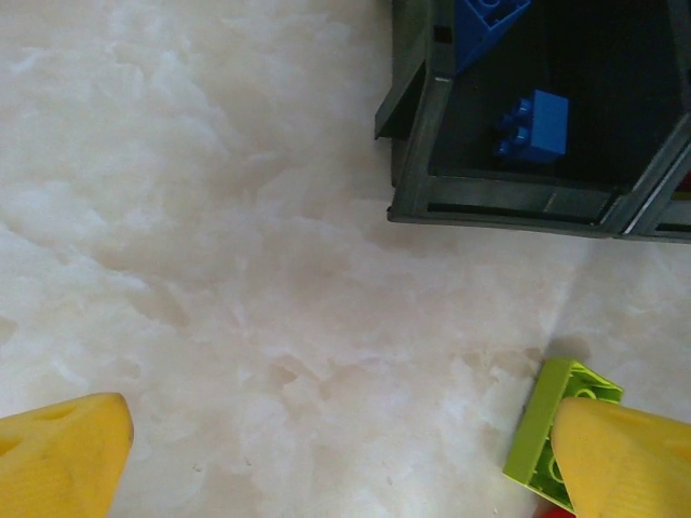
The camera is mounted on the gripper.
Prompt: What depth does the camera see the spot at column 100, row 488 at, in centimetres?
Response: 8.4 cm

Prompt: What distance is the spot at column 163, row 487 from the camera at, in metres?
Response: 0.179 m

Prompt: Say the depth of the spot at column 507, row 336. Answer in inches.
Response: 8.8 in

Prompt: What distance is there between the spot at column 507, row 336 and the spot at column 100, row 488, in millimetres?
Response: 196 mm

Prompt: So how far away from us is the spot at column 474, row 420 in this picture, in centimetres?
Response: 21.2 cm

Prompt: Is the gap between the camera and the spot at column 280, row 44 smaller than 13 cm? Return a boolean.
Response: false

